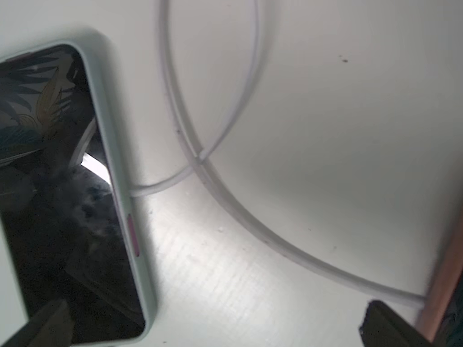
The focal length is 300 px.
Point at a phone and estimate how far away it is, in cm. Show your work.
Pixel: (39, 108)
Opposite edges: (25, 51), (99, 344)
Size in pixels = √((99 - 25)² + (344 - 51)²) = 302 px
True size ≈ 14.8 cm
Distance = focal length × true size / size in pixels = 300 × 14.8 / 302 = 14.7 cm
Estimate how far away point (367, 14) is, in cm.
13.9
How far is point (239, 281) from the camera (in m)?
0.159
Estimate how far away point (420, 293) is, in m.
0.145
